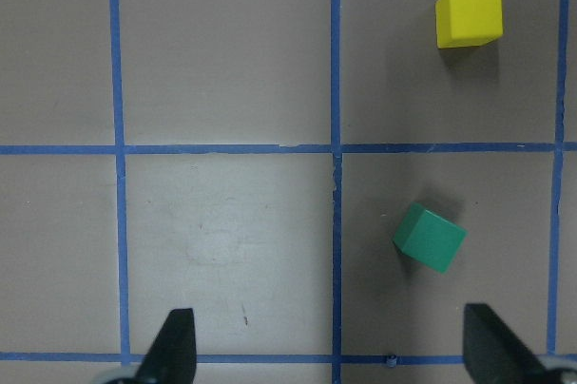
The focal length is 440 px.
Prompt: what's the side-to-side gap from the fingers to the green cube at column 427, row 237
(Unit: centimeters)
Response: 11.9 to the right

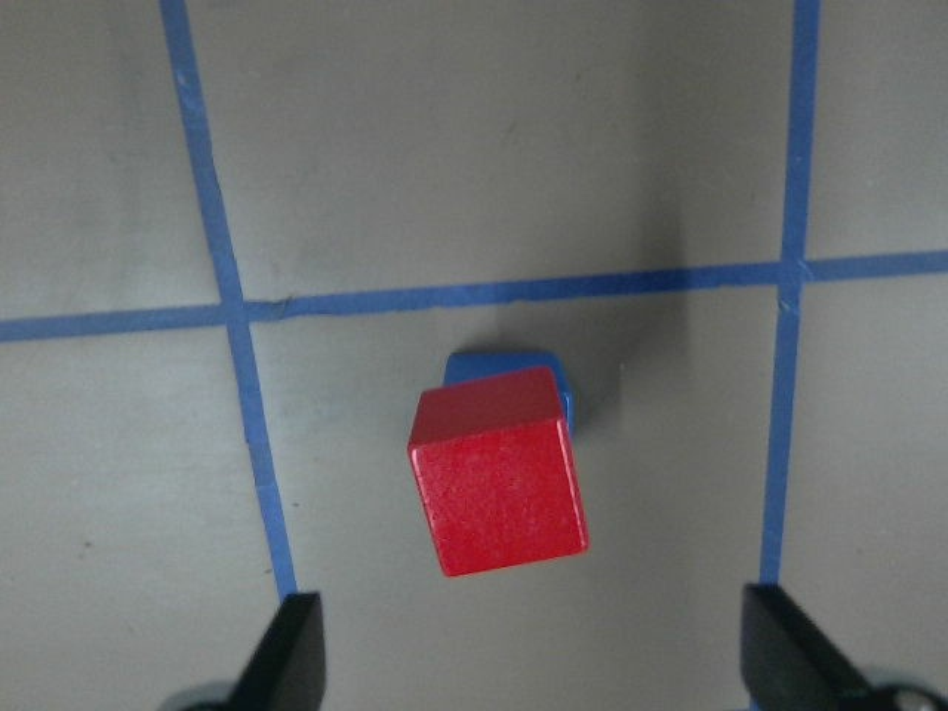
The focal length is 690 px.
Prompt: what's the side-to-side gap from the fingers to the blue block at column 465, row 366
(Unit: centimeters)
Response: 1.7 to the left

